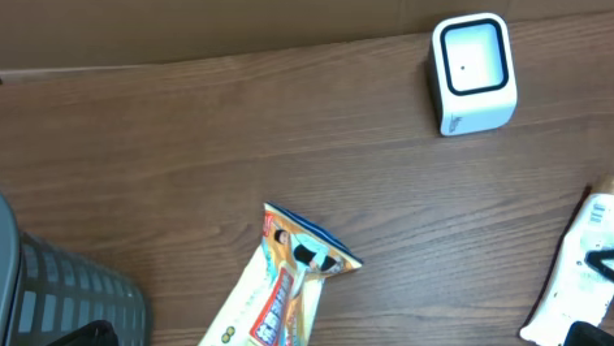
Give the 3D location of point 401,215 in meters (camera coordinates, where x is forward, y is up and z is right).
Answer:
(0.521, -0.053, 0.119)

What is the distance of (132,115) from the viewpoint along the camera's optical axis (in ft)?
2.07

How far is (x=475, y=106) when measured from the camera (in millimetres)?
490

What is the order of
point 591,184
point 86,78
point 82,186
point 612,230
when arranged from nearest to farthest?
1. point 612,230
2. point 591,184
3. point 82,186
4. point 86,78

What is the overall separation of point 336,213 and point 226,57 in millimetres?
292

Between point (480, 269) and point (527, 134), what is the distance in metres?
0.19

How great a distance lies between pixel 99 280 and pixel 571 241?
50.0 cm

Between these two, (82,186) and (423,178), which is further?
(82,186)

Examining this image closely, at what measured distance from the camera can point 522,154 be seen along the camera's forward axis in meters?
0.53

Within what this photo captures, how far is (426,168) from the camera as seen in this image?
1.762ft

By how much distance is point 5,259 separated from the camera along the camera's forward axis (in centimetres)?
26.2

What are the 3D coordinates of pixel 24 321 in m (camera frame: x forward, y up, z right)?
(0.287, -0.100, -0.189)

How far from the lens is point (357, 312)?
489 mm

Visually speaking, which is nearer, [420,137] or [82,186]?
[420,137]

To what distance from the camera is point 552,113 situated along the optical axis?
1.763 ft

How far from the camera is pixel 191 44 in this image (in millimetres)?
646

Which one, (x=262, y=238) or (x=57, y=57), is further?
(x=57, y=57)

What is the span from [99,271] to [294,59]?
0.38 metres

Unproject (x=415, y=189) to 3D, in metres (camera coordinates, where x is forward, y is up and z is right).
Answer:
(0.529, -0.021, 0.138)

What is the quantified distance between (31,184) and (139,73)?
0.22 metres

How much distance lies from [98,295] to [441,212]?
0.38m

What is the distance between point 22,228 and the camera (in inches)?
23.19

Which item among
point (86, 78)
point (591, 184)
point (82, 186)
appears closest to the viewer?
point (591, 184)
